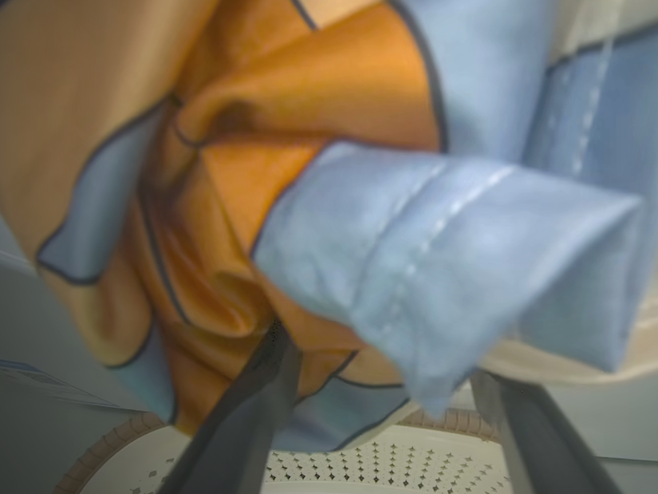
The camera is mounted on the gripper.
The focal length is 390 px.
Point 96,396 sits 318 mm from the camera.
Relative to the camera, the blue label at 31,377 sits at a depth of 293 mm.
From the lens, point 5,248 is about 149 mm away.
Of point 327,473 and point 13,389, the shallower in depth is point 327,473.
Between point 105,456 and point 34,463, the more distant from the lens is point 34,463.
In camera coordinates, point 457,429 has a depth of 209 mm.
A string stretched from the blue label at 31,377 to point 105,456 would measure 119 mm.
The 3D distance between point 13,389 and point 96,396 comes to 146 mm.
